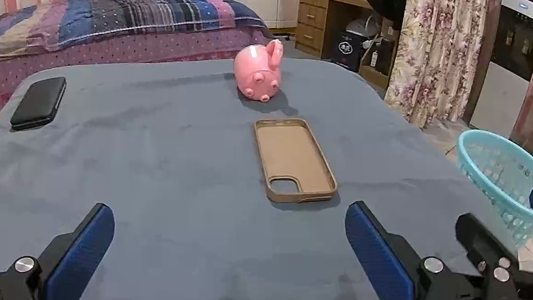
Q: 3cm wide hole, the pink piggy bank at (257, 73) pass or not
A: no
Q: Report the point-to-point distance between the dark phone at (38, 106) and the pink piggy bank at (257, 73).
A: ~36.0cm
